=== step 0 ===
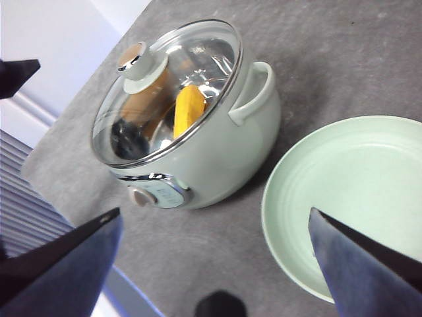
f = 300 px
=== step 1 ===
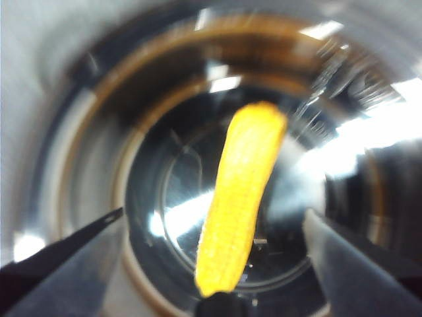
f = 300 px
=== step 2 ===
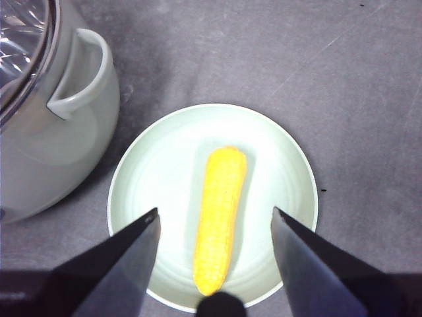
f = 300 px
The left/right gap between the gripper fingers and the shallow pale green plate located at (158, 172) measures 62 millimetres to the left.
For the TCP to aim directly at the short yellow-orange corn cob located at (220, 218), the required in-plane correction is 4 millimetres to the right and 73 millimetres down.
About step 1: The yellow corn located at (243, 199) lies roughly 46 millimetres from the fingertips.
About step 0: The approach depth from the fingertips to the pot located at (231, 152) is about 205 millimetres.
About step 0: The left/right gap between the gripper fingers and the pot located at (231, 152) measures 18 millimetres to the right.
